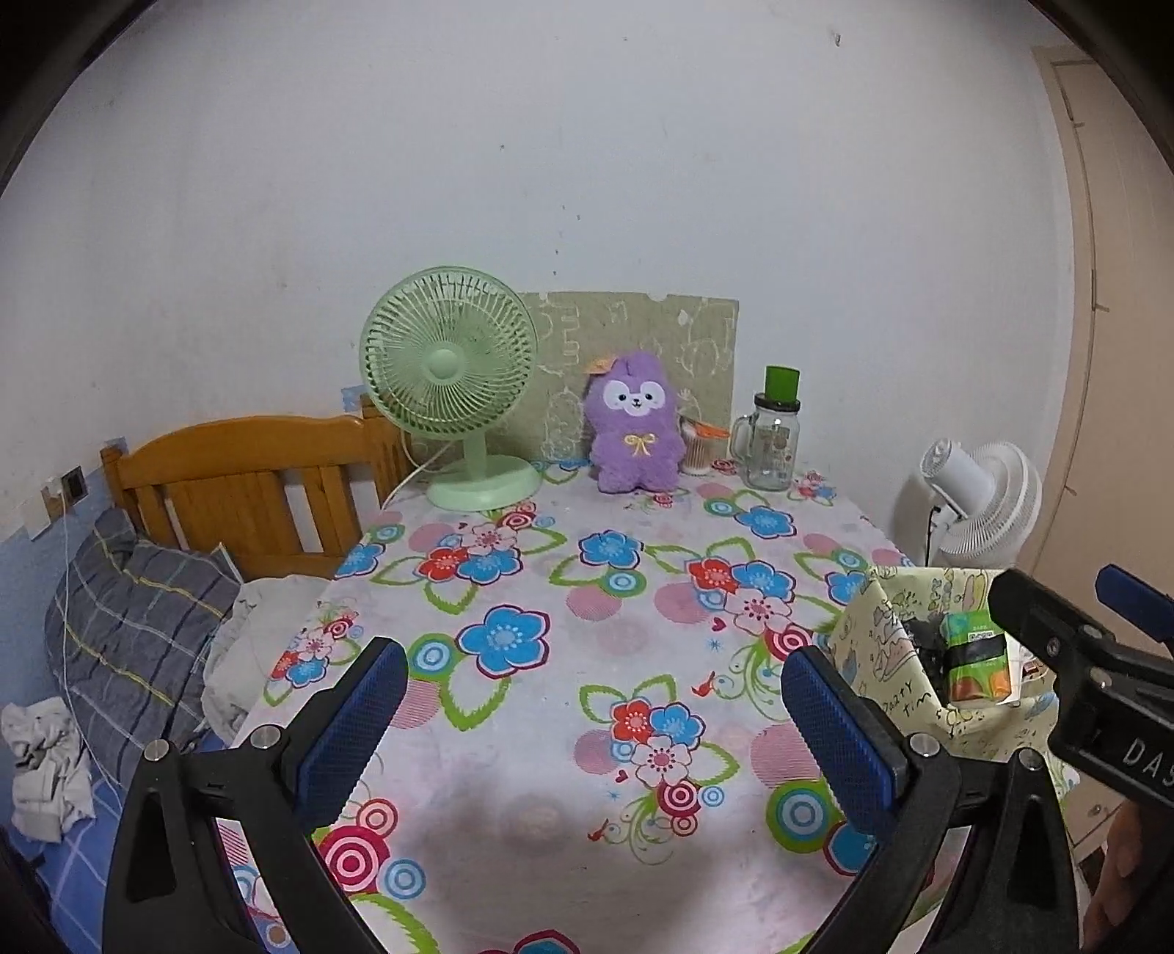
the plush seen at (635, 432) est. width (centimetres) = 13
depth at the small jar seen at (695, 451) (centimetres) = 71
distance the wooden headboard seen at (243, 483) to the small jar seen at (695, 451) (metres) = 0.89
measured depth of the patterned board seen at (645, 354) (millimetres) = 709
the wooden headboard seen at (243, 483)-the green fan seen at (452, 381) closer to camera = green fan
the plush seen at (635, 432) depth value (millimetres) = 648
